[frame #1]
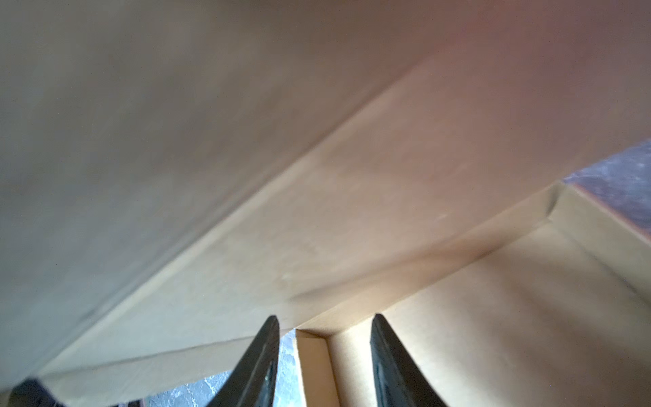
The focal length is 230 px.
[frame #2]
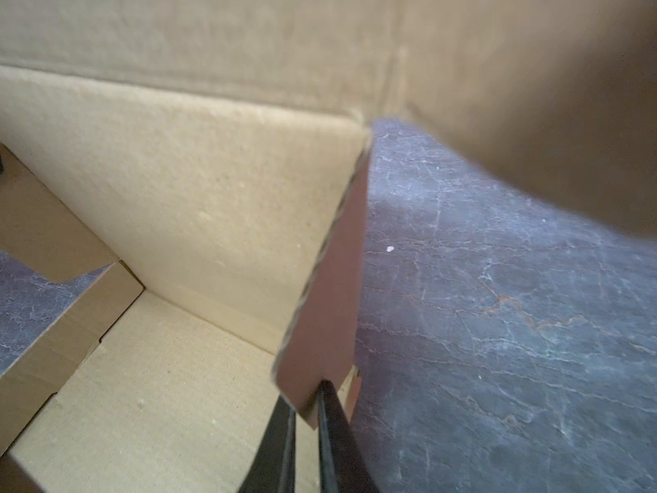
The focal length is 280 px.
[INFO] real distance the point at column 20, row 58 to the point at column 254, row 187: 77mm.
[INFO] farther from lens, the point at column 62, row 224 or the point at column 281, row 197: The point at column 62, row 224.
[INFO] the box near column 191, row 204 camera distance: 93mm.
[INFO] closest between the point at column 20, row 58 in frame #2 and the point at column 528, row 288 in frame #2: The point at column 20, row 58 in frame #2.
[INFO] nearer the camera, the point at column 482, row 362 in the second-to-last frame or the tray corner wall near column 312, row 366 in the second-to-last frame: The point at column 482, row 362 in the second-to-last frame.
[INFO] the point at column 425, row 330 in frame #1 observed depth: 163mm.
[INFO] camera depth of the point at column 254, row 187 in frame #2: 74mm.
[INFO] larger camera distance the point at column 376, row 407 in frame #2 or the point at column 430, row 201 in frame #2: The point at column 430, row 201 in frame #2.
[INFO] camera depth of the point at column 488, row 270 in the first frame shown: 158mm.
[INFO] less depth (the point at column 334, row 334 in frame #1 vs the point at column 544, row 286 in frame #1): The point at column 544, row 286 in frame #1.
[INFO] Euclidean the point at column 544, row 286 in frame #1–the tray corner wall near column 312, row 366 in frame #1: 161mm.
